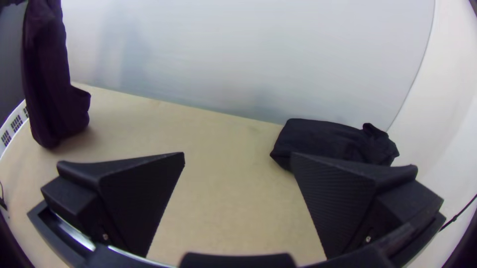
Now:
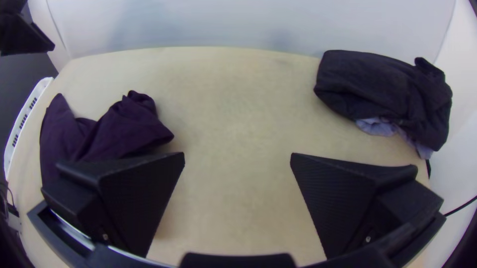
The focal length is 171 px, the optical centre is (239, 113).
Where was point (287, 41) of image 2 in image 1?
[261, 106]
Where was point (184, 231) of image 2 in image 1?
[173, 239]
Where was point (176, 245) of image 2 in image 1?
[167, 249]
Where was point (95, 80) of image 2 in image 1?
[98, 112]
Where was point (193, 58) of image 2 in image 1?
[184, 116]
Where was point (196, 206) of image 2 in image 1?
[183, 224]
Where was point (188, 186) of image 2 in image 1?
[177, 210]
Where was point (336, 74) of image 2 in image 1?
[288, 143]
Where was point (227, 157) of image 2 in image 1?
[205, 194]
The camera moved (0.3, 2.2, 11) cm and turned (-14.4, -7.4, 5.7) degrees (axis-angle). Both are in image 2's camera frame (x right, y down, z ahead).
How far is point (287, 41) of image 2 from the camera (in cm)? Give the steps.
Same point in image 1: (261, 106)
Lens distortion: too large to triangulate
Depth by eye ≈ 44.1 cm
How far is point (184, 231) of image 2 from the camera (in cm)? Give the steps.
Same point in image 1: (173, 239)
Lens distortion: too large to triangulate
Depth by eye ≈ 15.0 cm
